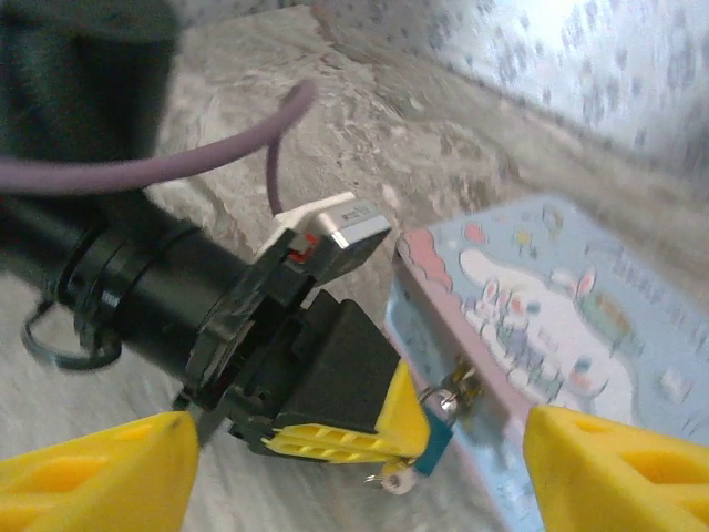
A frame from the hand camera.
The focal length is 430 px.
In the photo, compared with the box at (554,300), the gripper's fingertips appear lower.
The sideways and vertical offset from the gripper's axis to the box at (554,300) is 10.2 cm right and 3.9 cm down.
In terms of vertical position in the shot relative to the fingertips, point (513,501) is further down.
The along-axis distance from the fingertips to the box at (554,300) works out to 12.4 cm.
